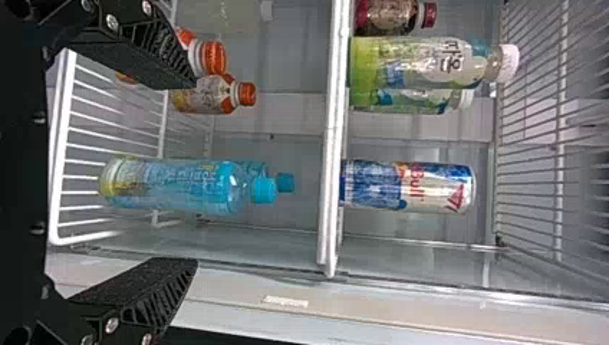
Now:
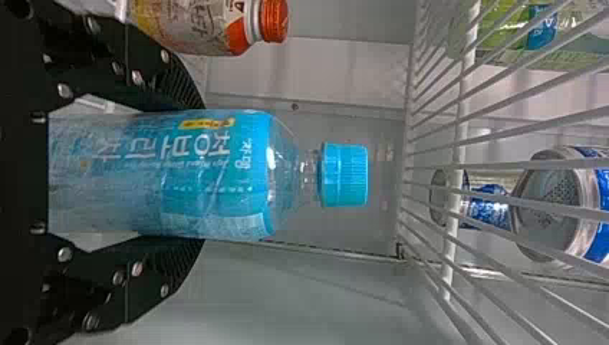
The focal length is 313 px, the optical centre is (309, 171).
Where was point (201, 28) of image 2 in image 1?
[208, 102]
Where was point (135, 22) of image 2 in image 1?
[173, 101]
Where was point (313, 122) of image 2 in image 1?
[284, 147]
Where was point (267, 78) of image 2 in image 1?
[253, 120]
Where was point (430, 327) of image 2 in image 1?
hidden
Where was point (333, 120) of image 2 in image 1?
[297, 145]
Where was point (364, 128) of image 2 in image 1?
[317, 150]
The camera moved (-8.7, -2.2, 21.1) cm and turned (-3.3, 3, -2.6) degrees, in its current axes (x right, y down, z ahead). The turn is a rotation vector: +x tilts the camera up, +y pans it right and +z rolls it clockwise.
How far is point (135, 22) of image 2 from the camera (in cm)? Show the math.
Match in image 1: (173, 101)
Lens distortion: small
Without the rotation = (173, 101) rotated by (3.3, -3, 2.6) degrees = (155, 73)
Shift in y = 73 - 22 = 51 px
Pixels from centre = 73 - 171 = -98 px
Depth = (focal length × move down - pixels from centre × move ahead) / shift = (313 × (-2.2) - (-98) × 21.1) / 51 = (-688.6 - (-2067.8)) / 51 = 1379.2 / 51 = 27.0 cm
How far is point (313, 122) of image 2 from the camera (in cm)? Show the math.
Match in image 1: (284, 147)
Lens distortion: small
Without the rotation = (284, 147) rotated by (3.3, -3, 2.6) degrees = (269, 127)
Shift in x = 269 - 313 = -44 px
Pixels from centre = 269 - 309 = -40 px
Depth = (focal length × move right - pixels from centre × move ahead) / shift = (313 × (-8.7) - (-40) × 21.1) / (-44) = (-2723.1 - (-844)) / (-44) = -1879.1 / (-44) = 42.7 cm
